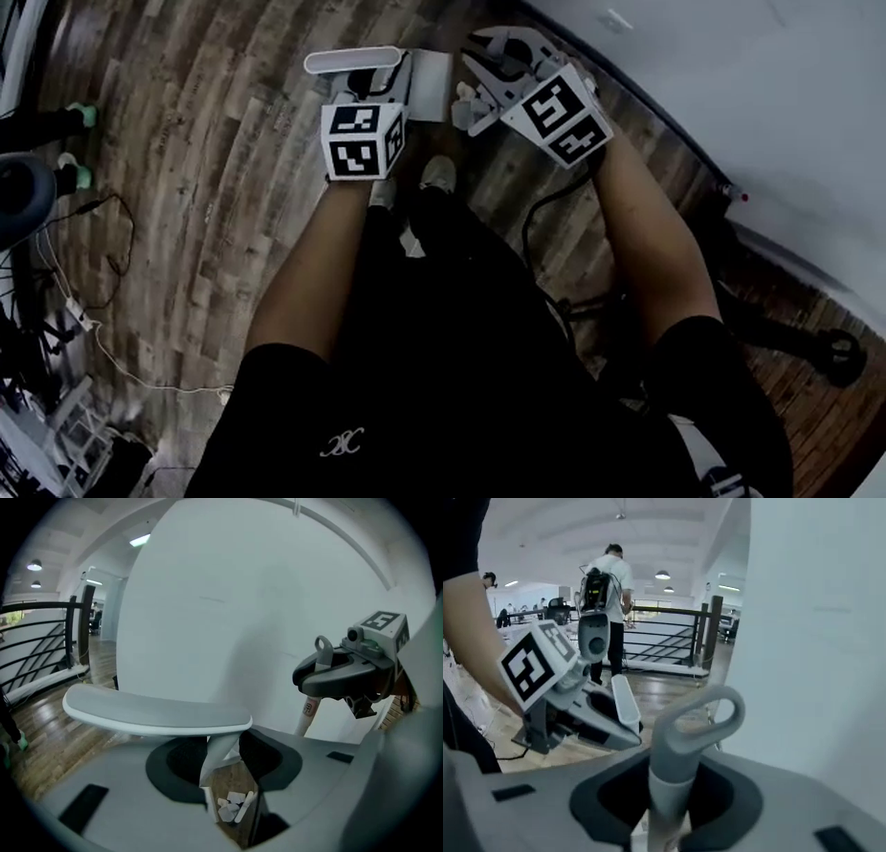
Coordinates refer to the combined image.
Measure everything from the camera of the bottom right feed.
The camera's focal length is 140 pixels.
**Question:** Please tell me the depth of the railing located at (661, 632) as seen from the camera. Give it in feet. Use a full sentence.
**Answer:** The estimated depth of the railing located at (661, 632) from the camera is 7.2 ft.

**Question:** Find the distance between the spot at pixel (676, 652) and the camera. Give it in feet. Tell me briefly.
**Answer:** The depth of the spot at pixel (676, 652) is 7.7 ft.

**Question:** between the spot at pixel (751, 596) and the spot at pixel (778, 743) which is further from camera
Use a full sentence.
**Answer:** Of the pair the spot at pixel (751, 596) and the spot at pixel (778, 743), the one farther out is the spot at pixel (751, 596).

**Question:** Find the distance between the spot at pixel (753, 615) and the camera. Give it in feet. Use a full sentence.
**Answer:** In this image, the depth of the spot at pixel (753, 615) is roughly 2.3 ft.

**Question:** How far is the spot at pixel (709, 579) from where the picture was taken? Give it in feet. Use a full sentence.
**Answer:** Seen from the camera, the spot at pixel (709, 579) lies at a depth of 11.9 ft.

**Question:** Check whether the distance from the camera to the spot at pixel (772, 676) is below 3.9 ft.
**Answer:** Yep

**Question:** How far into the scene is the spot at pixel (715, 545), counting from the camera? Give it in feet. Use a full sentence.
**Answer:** Measured from the camera, the spot at pixel (715, 545) is 6.3 ft away.

